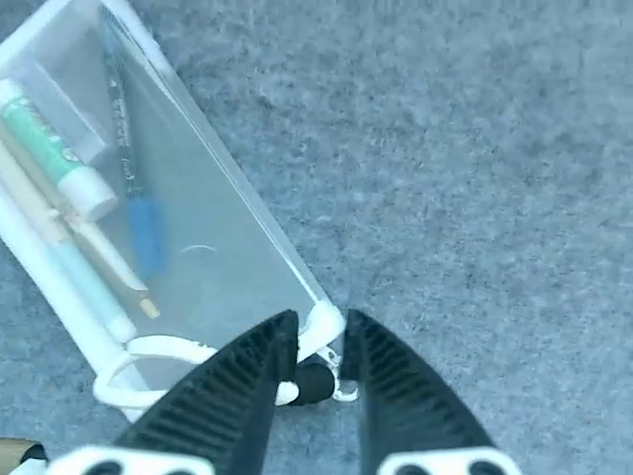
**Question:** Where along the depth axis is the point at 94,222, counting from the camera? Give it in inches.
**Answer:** I'd estimate 9.7 inches.

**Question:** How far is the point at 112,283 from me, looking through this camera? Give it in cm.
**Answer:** Maybe 24.8 centimeters.

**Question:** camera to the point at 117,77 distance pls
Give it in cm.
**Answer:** 24.2 centimeters from the camera.

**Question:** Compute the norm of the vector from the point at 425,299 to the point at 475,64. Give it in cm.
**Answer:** Around 12.2 centimeters, point to point.

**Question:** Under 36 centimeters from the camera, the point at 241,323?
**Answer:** yes

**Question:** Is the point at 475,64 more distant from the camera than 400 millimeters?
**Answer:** no

